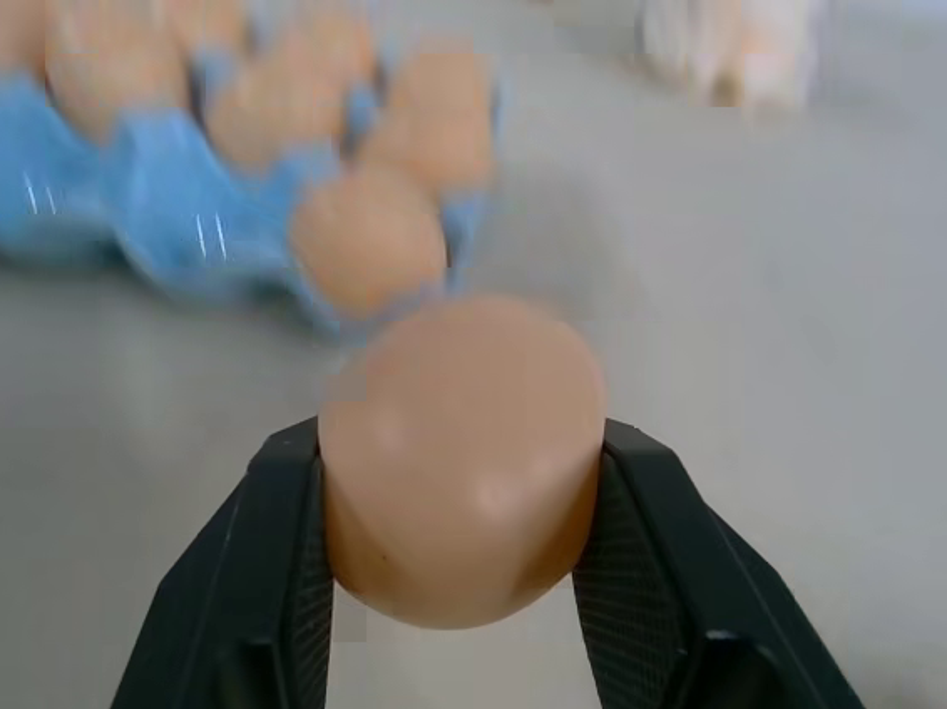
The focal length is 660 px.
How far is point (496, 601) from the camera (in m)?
0.078
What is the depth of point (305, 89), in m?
0.210
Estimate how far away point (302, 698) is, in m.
0.063
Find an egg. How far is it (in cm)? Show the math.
Position in the image: (462, 427)
Edges: (323, 462), (598, 462)
Apparent span = 598 - 323 = 275 px
Real span ~ 3.3 cm
Depth = focal length * real span / apparent span = 660 * 3.3 / 275 = 7.9 cm
